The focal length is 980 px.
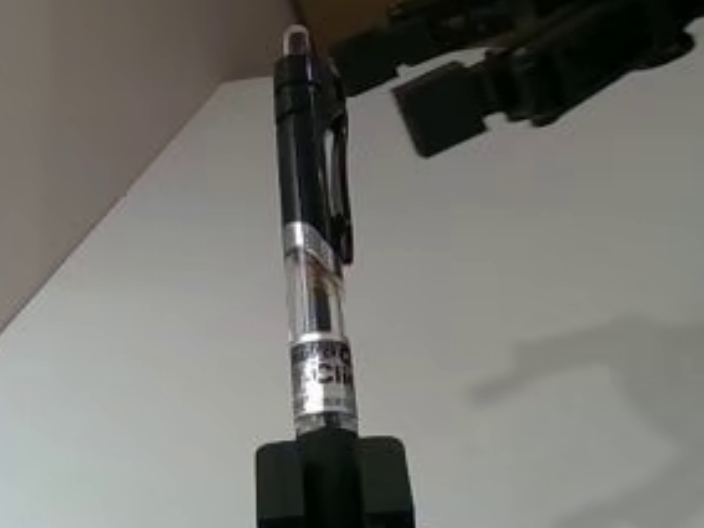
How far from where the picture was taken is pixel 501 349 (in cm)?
49.1

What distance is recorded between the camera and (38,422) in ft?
1.699

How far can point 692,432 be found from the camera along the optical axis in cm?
43.4

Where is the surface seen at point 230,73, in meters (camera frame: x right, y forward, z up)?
(-0.114, 0.892, 0.177)

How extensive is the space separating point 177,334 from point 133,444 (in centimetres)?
7.9

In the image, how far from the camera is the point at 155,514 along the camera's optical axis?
1.481 feet

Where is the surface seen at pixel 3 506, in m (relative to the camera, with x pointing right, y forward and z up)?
(-0.167, 0.470, -0.116)

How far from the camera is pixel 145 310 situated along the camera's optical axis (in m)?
0.577

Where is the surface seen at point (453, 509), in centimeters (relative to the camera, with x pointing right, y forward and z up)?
(4.2, 42.5, -10.1)

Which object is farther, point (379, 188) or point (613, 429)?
point (379, 188)

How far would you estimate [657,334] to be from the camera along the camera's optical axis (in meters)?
0.482

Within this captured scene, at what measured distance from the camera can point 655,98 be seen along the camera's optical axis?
25.43 inches

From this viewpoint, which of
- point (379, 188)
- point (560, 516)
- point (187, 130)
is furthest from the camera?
point (187, 130)

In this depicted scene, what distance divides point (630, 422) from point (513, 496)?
0.211 ft

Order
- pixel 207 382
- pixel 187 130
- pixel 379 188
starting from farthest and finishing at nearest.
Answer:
1. pixel 187 130
2. pixel 379 188
3. pixel 207 382

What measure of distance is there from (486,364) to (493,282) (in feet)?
0.195

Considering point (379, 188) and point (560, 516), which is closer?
point (560, 516)

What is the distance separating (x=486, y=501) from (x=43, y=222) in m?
0.406

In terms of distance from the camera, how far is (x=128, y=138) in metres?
0.769

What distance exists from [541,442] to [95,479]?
20.8 centimetres

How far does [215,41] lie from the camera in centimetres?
87.1

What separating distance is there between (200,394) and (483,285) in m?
0.160

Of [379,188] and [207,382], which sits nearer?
[207,382]
